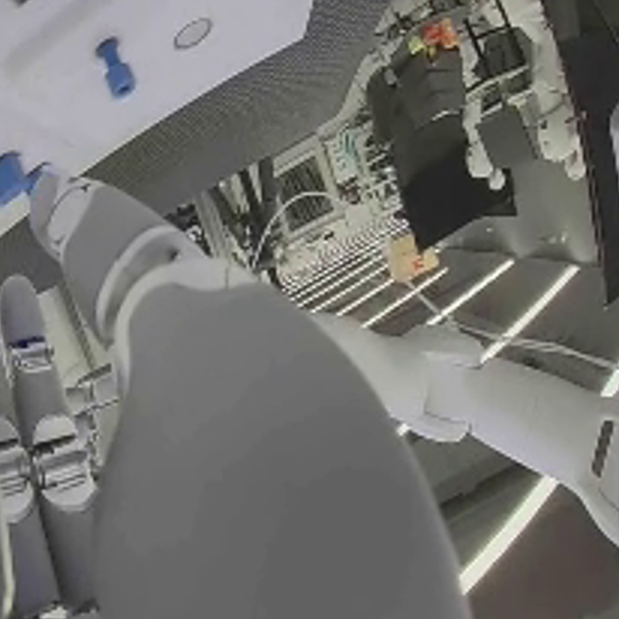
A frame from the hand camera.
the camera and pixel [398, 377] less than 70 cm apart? yes
